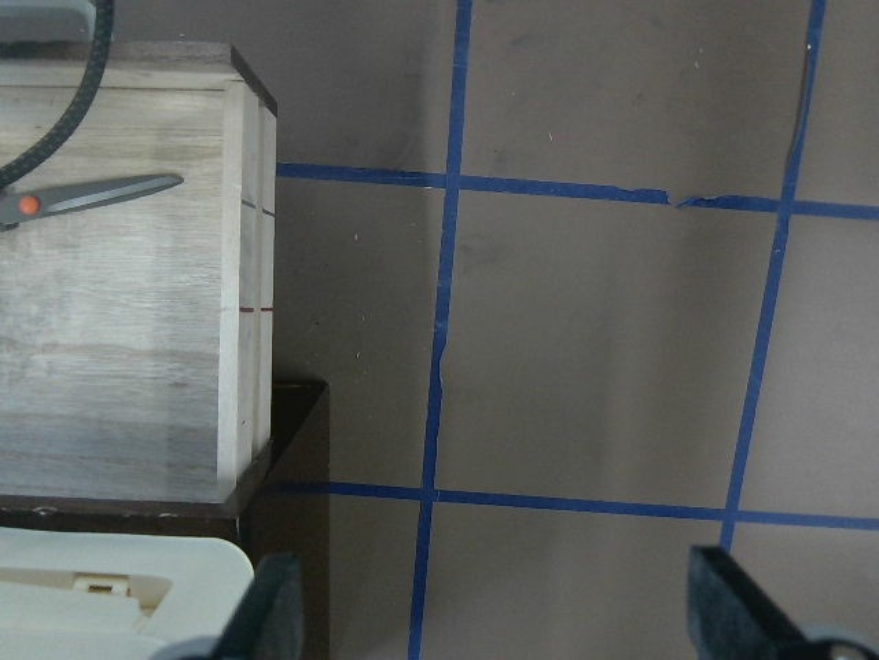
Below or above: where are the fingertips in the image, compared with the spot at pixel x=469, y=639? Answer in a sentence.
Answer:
The fingertips appear above the spot at pixel x=469, y=639 in the image.
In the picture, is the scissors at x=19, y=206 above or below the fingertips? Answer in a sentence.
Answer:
In the picture, the scissors at x=19, y=206 is above the fingertips.
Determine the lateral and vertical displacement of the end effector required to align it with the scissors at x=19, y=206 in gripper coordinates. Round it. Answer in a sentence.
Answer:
The sideways and vertical offset from the gripper's axis to the scissors at x=19, y=206 is 24 cm to the left and 11 cm up.
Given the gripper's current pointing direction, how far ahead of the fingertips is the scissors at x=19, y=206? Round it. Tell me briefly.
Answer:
19 cm.
